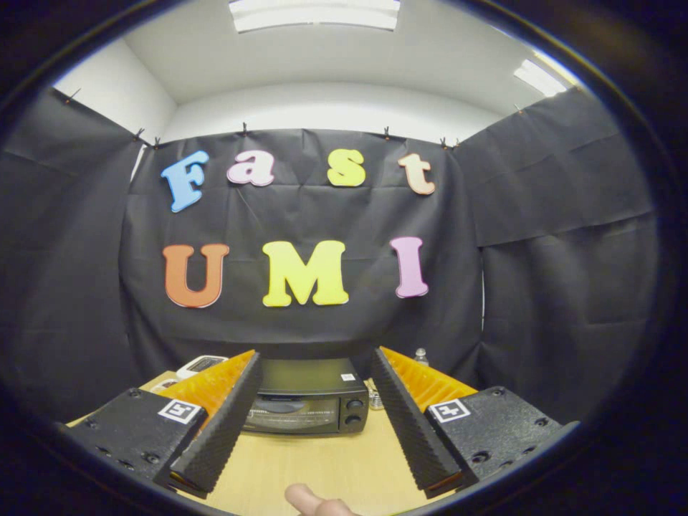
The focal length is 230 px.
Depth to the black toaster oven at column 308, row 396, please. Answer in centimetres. Its depth is about 40 cm.
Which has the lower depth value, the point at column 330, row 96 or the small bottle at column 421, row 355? Looks like the small bottle at column 421, row 355.
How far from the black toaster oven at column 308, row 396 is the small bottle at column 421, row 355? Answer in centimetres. About 38 cm.
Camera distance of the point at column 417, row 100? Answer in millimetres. Close to 1278 mm.
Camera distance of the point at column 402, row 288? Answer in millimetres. Its depth is about 959 mm.
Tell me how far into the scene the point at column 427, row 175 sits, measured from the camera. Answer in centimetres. The camera is 111 cm from the point at column 427, row 175.
